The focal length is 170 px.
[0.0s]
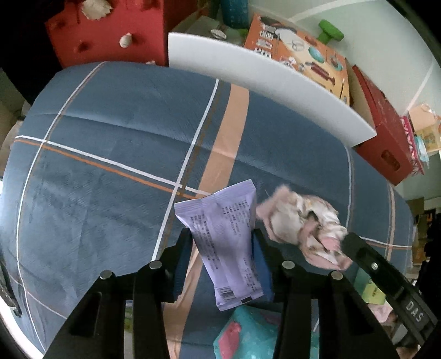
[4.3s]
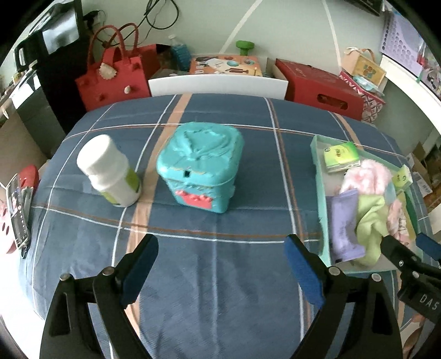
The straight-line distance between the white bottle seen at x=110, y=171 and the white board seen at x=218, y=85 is 37.9 centimetres.
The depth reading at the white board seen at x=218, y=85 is 40.6 centimetres.
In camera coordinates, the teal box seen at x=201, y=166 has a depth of 15.0 centimetres.
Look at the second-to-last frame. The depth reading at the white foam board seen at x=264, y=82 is 20.9 centimetres.
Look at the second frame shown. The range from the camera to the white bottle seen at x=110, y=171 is 16.3 centimetres.
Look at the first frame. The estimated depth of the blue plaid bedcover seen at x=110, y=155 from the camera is 14.3 centimetres.
